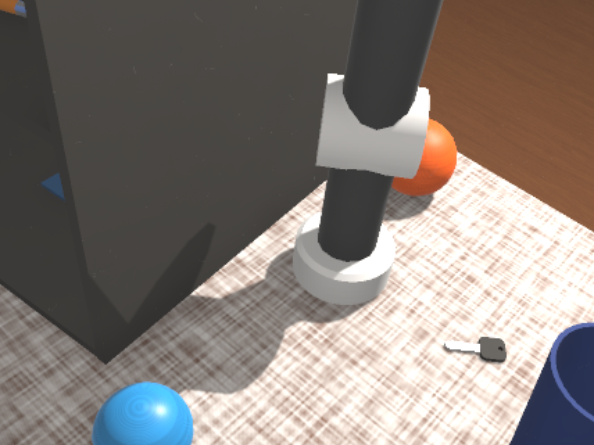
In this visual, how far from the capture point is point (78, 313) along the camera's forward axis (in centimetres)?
47.8

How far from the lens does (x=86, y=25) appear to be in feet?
1.01

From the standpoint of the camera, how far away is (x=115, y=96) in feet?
1.13

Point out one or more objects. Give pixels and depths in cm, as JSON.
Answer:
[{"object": "key", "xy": [482, 348], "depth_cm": 49.3}, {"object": "ball", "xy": [142, 433], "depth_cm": 37.0}]

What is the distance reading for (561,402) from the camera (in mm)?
347

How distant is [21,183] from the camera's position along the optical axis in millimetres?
565

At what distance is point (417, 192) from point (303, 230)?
12.6 centimetres

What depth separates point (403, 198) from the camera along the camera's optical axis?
2.001 ft

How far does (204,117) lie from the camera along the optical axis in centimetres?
41.4

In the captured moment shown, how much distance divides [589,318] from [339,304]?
20.5 centimetres

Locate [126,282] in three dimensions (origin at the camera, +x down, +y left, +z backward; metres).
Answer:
(0.038, 0.106, -0.432)

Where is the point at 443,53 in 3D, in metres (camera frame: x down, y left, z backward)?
(-0.572, -0.495, -2.279)

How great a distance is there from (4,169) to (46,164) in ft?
0.10

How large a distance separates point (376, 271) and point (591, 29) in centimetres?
241.9

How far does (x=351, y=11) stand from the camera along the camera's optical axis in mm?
500
